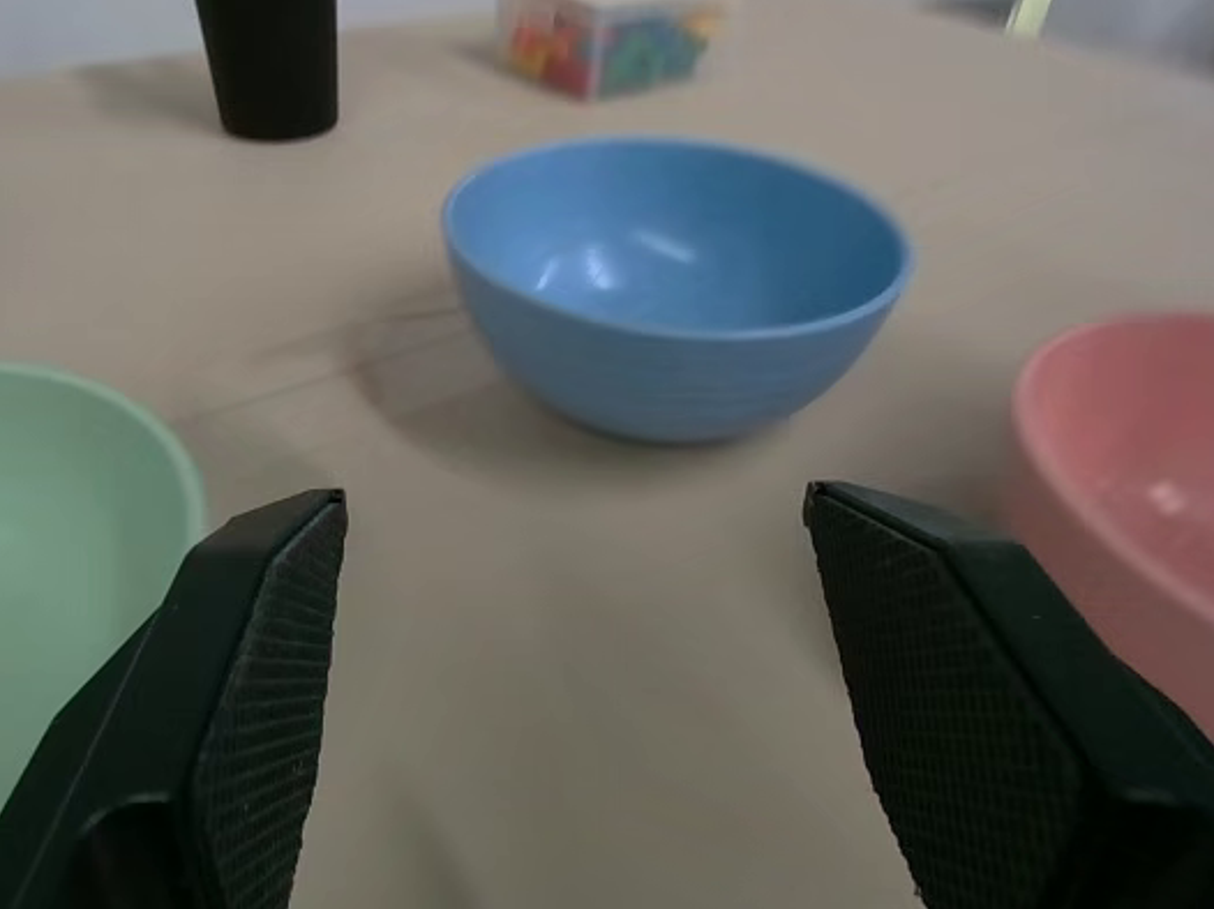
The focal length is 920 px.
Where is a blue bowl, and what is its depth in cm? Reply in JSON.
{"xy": [679, 282], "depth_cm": 31.6}
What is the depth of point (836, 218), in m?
0.28
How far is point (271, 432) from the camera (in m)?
0.27
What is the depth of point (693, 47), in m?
0.55
